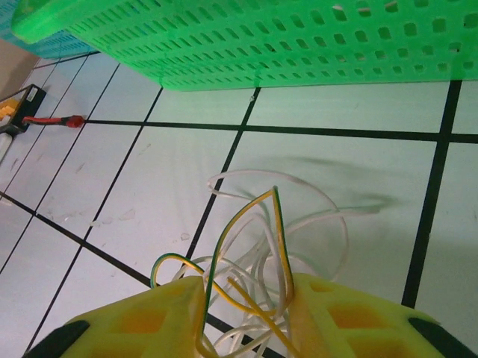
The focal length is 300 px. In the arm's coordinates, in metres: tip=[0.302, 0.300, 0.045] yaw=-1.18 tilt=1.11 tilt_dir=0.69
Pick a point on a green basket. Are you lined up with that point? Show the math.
Green basket: pixel (190, 45)
Spot straight below the gripper: (280, 303)
Gap right in the picture ≈ -0.014 m
Gap up in the picture ≈ 0.111 m
Picture right, in the arm's axes = (cos(yaw), sin(yaw)) = (cos(-1.18), sin(-1.18)) = (0.381, -0.925)
Picture up, in the arm's axes = (-sin(yaw), cos(yaw)) = (0.925, 0.381)
Move = gap right * picture right + gap up * picture up = -0.014 * (0.381, -0.925) + 0.111 * (0.925, 0.381) = (0.097, 0.055) m
Goal = tip + move = (0.302, 0.300) + (0.097, 0.055) = (0.399, 0.355) m
Length of the move = sqrt(0.097^2 + 0.055^2) = 0.112 m
Lined up (within 0.02 m)? 0.112 >= 0.02, so no
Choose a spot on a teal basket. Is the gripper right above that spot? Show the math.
Teal basket: pixel (60, 45)
Spot straight below the gripper: (280, 303)
Gap right in the picture ≈ -0.258 m
Gap up in the picture ≈ 0.327 m
Picture right, in the arm's axes = (cos(yaw), sin(yaw)) = (cos(-1.18), sin(-1.18)) = (0.381, -0.925)
Picture up, in the arm's axes = (-sin(yaw), cos(yaw)) = (0.925, 0.381)
Move = gap right * picture right + gap up * picture up = -0.258 * (0.381, -0.925) + 0.327 * (0.925, 0.381) = (0.204, 0.363) m
Goal = tip + move = (0.302, 0.300) + (0.204, 0.363) = (0.506, 0.663) m
Length of the move = sqrt(0.204^2 + 0.363^2) = 0.416 m
Lined up (within 0.02 m)? 0.416 >= 0.02, so no
